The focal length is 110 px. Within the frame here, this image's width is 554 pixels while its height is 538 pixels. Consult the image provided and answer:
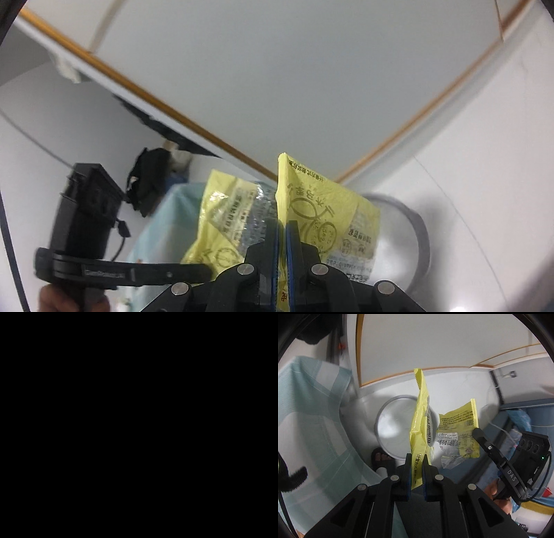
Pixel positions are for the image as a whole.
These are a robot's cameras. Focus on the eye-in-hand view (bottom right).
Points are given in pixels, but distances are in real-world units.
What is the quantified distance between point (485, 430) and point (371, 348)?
925mm

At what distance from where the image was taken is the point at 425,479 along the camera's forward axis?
0.08m

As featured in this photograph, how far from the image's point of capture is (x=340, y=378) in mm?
191

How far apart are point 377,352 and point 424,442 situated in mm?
230

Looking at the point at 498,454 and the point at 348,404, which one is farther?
the point at 348,404

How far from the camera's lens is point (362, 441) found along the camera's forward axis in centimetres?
43.8

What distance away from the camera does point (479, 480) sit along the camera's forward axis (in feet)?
1.24

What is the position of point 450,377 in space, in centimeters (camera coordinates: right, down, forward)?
(25.1, -38.7, 66.4)

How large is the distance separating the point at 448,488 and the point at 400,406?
11.39 inches

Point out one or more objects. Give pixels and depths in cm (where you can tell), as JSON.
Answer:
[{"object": "round grey trash bin", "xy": [397, 426]}, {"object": "yellow snack wrapper", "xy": [420, 424], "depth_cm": 11.1}, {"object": "light blue checked mat", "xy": [309, 421]}]

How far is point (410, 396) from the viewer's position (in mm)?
295

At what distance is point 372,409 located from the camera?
459 millimetres

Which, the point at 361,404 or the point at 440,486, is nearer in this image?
the point at 440,486

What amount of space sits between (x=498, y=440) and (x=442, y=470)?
1.356ft

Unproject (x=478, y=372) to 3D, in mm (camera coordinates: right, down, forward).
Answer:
(658, -623, 852)

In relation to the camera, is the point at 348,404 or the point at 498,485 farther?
the point at 348,404

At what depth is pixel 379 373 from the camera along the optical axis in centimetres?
30.2

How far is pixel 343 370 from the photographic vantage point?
184 mm
